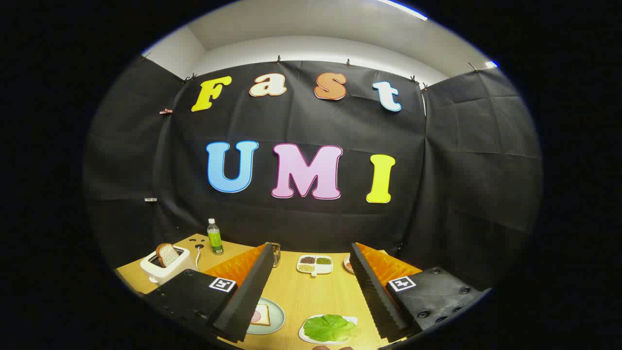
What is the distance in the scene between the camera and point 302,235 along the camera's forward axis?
2.668ft

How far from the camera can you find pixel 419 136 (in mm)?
861

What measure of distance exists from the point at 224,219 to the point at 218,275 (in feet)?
2.890

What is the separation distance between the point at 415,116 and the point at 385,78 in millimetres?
395

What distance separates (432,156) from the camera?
0.827 meters

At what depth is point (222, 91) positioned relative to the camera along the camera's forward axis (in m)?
0.803

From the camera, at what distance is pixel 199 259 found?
1.689 ft

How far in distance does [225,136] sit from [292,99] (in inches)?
18.44

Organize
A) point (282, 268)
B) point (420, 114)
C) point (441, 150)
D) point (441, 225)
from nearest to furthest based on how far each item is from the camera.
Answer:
point (282, 268) → point (441, 225) → point (441, 150) → point (420, 114)

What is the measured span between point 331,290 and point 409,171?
0.843m

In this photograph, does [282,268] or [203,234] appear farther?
[203,234]

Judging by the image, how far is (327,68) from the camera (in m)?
0.834

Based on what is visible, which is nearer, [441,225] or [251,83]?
[441,225]

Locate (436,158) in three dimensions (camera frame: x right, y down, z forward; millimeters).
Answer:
(776, -167, 795)

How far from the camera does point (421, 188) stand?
0.860 metres

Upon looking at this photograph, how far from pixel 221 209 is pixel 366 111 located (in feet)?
3.559

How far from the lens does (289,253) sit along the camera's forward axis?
0.742 metres

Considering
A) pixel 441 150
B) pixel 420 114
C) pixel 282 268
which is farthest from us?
pixel 420 114

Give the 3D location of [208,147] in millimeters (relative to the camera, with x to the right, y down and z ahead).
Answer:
(-655, -242, 798)

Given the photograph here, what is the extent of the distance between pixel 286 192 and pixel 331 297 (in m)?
0.597

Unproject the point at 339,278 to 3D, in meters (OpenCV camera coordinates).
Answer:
(0.098, 0.445, 0.519)

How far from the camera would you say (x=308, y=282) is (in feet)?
1.617

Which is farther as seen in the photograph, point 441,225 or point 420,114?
point 420,114
